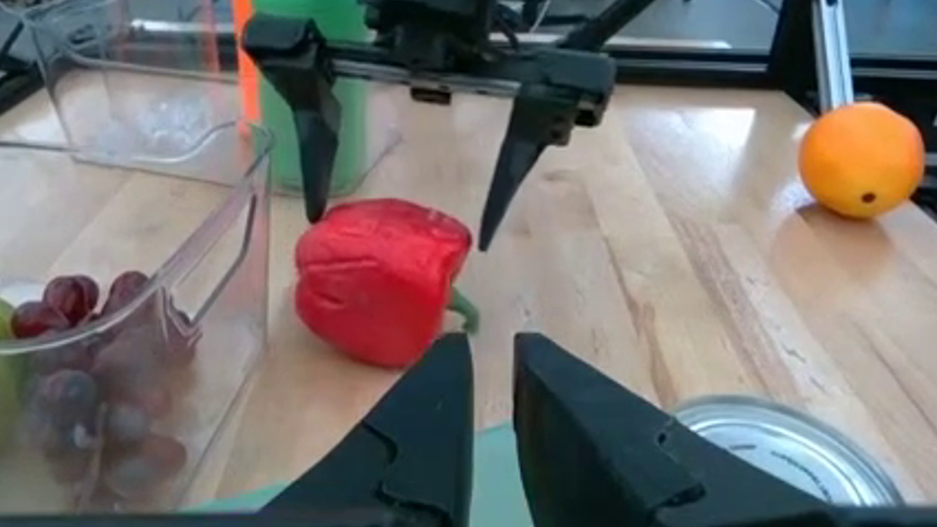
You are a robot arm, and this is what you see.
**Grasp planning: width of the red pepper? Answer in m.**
0.070

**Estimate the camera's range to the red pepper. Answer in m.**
0.320

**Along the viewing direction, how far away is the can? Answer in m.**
0.273

